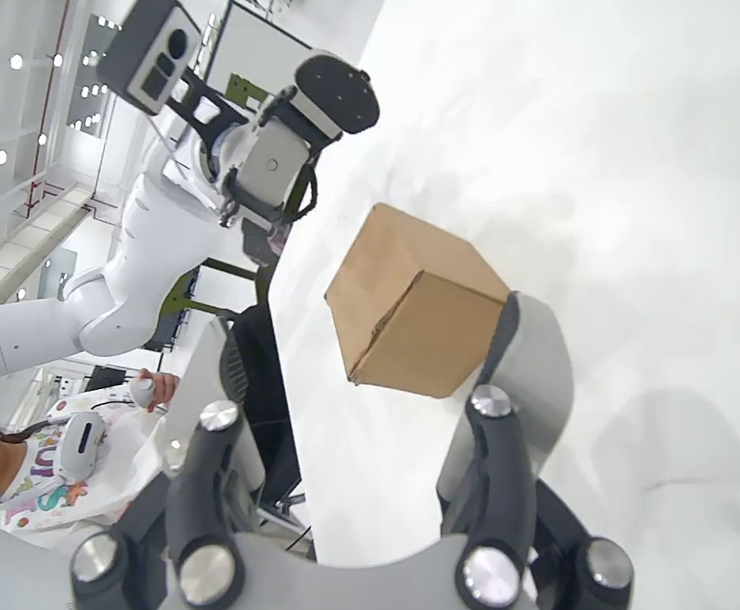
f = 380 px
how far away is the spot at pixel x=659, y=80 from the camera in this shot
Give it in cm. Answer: Approximately 18.2 cm
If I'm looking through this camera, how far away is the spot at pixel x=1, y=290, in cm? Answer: Approximately 435.0 cm
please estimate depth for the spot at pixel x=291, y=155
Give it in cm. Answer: Approximately 27.8 cm
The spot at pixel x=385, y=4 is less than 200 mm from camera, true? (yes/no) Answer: No
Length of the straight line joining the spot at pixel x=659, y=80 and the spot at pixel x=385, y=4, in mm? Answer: Approximately 499 mm
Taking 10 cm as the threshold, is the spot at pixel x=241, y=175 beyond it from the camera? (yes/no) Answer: Yes
